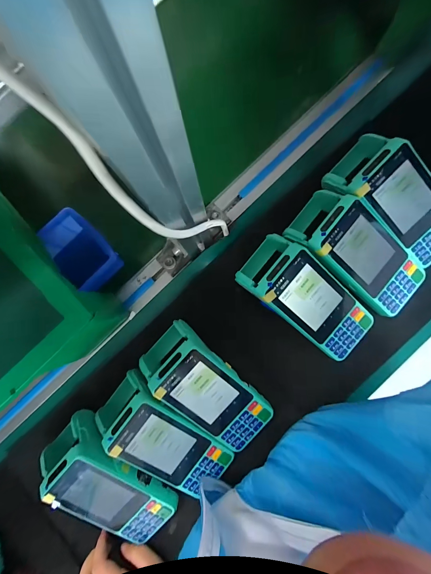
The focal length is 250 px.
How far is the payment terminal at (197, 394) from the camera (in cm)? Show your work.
Opposite edges: (153, 345), (253, 440)
True size ≈ 17.2 cm
Size in pixels = √((253 - 153)² + (440 - 345)²) = 138 px
Depth = focal length × true size / size in pixels = 250 × 17.2 / 138 = 31.2 cm
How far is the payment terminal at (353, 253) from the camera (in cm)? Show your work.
Opposite edges: (306, 204), (414, 294)
True size ≈ 16.9 cm
Size in pixels = √((414 - 306)² + (294 - 204)²) = 141 px
Depth = focal length × true size / size in pixels = 250 × 16.9 / 141 = 30.0 cm
